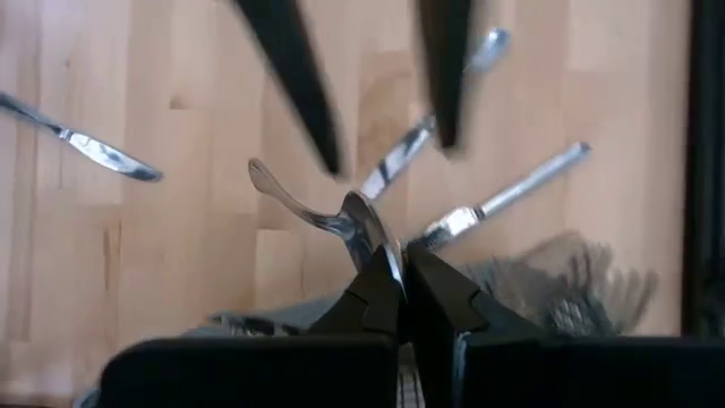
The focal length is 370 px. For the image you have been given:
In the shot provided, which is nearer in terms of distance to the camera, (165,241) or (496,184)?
(496,184)

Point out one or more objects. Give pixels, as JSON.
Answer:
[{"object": "silver spoon", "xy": [322, 220]}]

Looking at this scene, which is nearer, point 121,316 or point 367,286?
point 367,286

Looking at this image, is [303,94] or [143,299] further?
[143,299]

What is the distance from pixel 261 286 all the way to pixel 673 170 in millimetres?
386

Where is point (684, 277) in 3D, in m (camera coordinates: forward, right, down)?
(0.316, 0.280, 0.065)

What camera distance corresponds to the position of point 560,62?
33.2cm

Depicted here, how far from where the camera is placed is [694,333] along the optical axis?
0.304 metres

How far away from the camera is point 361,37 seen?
0.348 m

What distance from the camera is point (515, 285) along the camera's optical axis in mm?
321

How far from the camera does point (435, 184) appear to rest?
34.0 cm

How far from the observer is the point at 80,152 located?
36.9 cm

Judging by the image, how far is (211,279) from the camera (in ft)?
1.164

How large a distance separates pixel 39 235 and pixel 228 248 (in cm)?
20.0

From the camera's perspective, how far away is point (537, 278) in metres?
0.323

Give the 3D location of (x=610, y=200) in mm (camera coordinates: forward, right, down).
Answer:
(326, 221, -1)

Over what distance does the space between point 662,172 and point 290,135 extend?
336 mm

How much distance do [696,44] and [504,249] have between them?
240 mm
